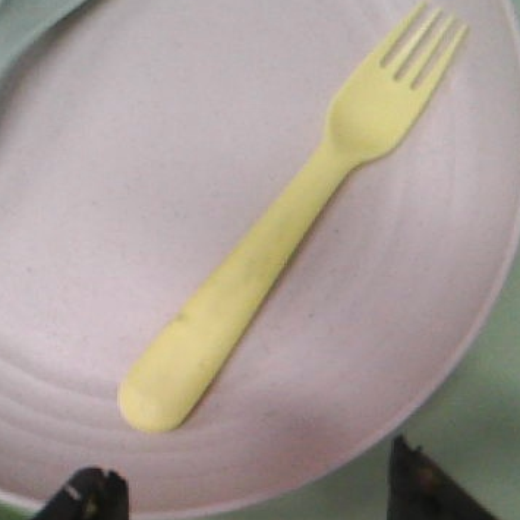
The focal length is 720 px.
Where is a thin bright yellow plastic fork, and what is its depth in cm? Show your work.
Pixel: (380, 101)
Edges: (132, 425), (446, 16)
Size in the image = √((446 - 132)² + (425 - 16)²) = 516 px
Real size ≈ 16.5 cm
Depth = focal length × real size / size in the image = 720 × 16.5 / 516 = 23.0 cm
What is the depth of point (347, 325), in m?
0.233
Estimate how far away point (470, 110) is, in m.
0.234
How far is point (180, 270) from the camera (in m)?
0.231
